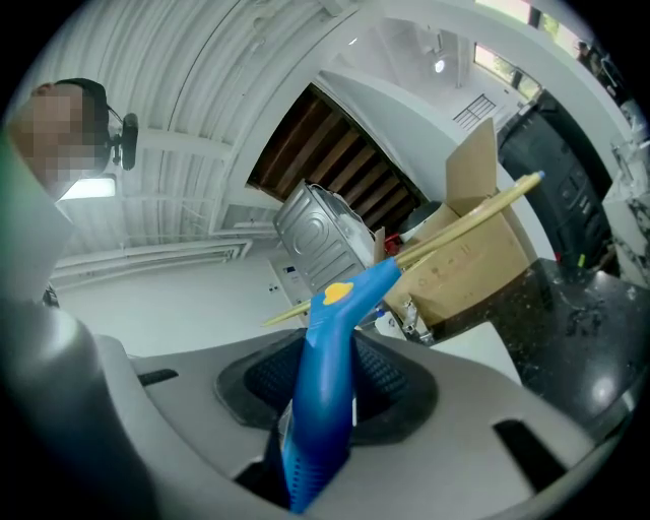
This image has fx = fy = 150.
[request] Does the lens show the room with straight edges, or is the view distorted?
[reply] The view is strongly distorted, with a wide fisheye look and dark corners.
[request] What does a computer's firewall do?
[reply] Filters network traffic
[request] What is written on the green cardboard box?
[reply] The cardboard box is brown, not green, and any writing on it is too unclear to read.
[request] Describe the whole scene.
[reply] A gripper's grey body fills the bottom of a wide, tilted view of an indoor room, with a tool in front of it. Around it are an open box, a dark speckled countertop and a white ribbed ceiling. A person with a blurred face is at the left edge.
[request] 80 cm — is pixel (307, 267) closer than that to the camera? True or false?
[reply] false
[request] Tell me how far it is between the blue handle near (327, 386) and pixel (246, 169). (in cm)
[reply] About 178.4 cm apart.
